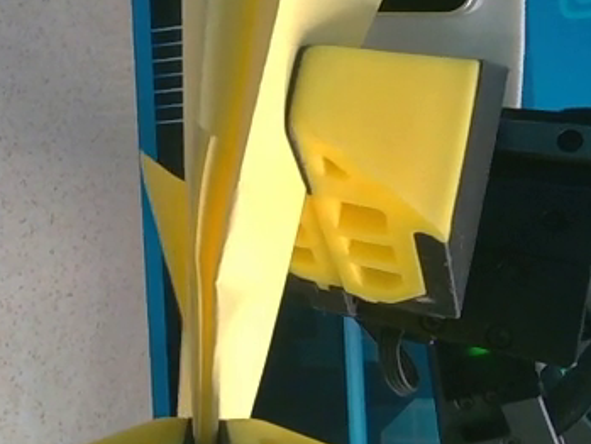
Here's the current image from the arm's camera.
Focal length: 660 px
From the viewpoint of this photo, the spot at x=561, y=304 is 7 inches away.
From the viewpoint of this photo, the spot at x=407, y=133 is 5 inches away.
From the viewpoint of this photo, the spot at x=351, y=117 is 4 inches away.
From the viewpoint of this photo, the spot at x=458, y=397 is 9 inches away.
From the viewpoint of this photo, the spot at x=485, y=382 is 9 inches away.
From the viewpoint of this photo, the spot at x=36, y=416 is 18 inches away.
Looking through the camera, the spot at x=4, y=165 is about 16 inches away.
